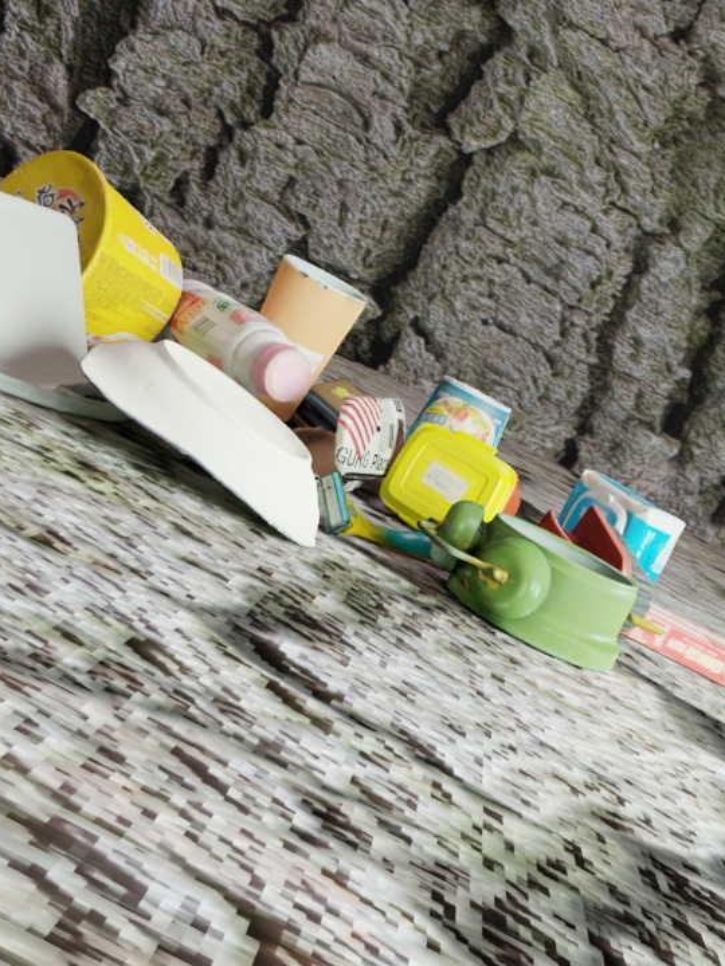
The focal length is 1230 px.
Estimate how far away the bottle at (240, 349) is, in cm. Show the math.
Edges: (179, 299), (310, 387)
Real span across the view ≈ 12.2 cm
Span in pixels = √((310 − 179)² + (387 − 299)²) = 158 px
Depth = focal length × real span ÷ span in pixels = 1230 × 12.2 ÷ 158 = 95.0 cm
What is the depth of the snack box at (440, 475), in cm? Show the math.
Edges: (382, 480), (518, 480)
Real span across the view ≈ 10.3 cm
Span in pixels = 518 − 382 = 136 px
Depth = focal length × real span ÷ span in pixels = 1230 × 10.3 ÷ 136 = 93.2 cm
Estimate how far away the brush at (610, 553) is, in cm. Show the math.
Edges: (549, 510), (659, 634)
Real span across the view ≈ 12.5 cm
Span in pixels = √((659 − 549)² + (634 − 510)²) = 166 px
Depth = focal length × real span ÷ span in pixels = 1230 × 12.5 ÷ 166 = 92.6 cm
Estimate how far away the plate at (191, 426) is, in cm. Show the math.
Edges: (92, 348), (319, 522)
Real span across the view ≈ 16.7 cm
Span in pixels = √((319 − 92)² + (522 − 348)²) = 286 px
Depth = focal length × real span ÷ span in pixels = 1230 × 16.7 ÷ 286 = 71.8 cm
